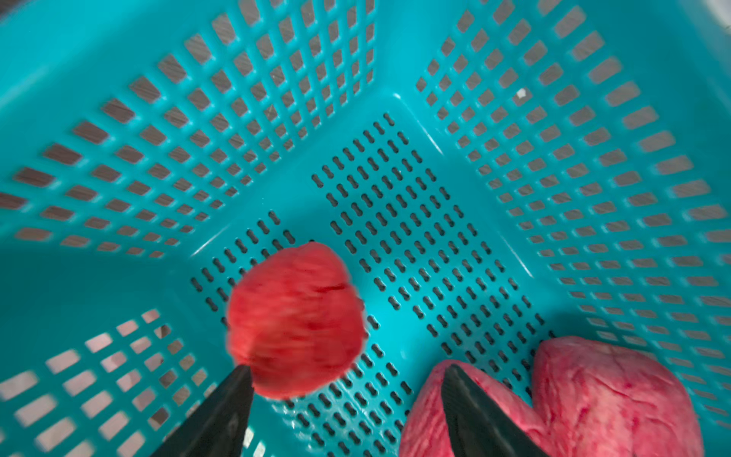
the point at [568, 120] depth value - 0.110 m
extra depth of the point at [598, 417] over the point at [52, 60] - 0.059 m
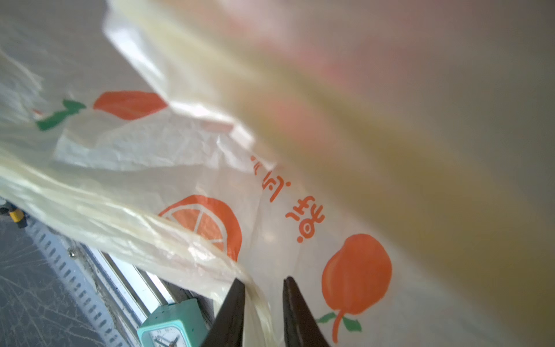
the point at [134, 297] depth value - 0.243 m
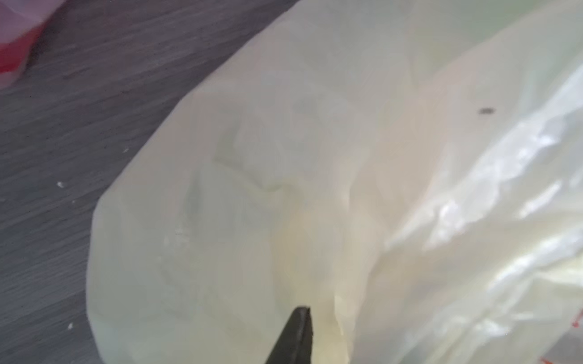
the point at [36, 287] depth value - 0.189 m
